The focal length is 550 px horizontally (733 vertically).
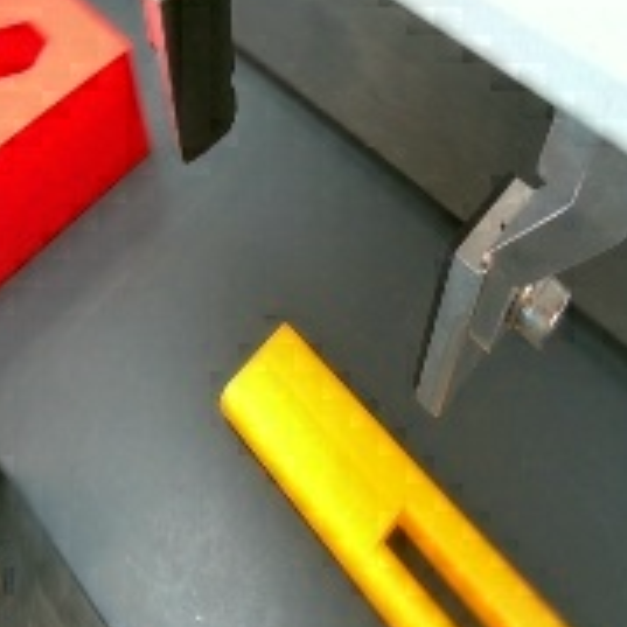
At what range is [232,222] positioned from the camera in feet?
0.917

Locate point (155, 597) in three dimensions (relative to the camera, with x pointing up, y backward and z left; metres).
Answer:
(-0.080, -0.197, 0.059)

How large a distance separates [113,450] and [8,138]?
0.371 feet

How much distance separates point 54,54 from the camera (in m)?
0.260

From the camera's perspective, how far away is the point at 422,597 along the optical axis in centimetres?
18.7

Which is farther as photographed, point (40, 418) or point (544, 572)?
point (40, 418)

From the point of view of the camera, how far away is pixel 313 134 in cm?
30.9

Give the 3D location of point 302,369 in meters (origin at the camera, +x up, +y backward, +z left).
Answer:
(-0.017, -0.224, 0.005)

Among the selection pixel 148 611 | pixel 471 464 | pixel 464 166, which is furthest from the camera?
pixel 464 166

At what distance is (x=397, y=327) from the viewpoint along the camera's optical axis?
25.3 cm

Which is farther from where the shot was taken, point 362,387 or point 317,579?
point 362,387

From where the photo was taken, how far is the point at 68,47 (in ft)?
0.860

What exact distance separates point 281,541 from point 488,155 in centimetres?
16.3

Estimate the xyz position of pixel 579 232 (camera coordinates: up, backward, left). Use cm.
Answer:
(1.0, -9.7, -4.6)

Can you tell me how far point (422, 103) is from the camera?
27.7 centimetres

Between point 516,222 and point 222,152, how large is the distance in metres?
0.221

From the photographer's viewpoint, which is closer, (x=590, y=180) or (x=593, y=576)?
(x=590, y=180)

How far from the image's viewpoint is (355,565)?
19.3 centimetres

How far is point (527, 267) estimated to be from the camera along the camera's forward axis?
10.6cm

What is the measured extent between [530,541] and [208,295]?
159mm

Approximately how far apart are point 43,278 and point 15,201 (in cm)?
3.1

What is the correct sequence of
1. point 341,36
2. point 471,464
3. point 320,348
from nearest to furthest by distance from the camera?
point 471,464, point 320,348, point 341,36

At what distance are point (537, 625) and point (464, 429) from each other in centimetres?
6.5
